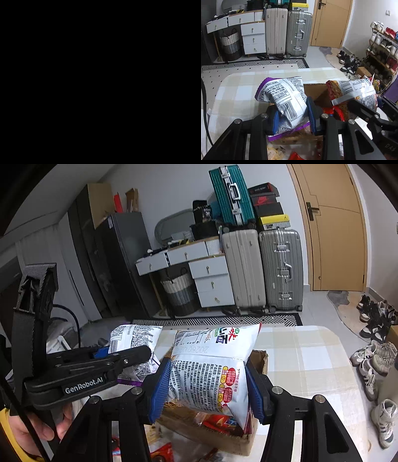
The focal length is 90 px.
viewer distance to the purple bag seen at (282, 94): 101 mm
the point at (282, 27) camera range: 1084 mm
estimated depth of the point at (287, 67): 1246 mm
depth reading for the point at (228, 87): 341 mm
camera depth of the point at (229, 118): 244 mm
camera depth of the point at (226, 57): 1134 mm
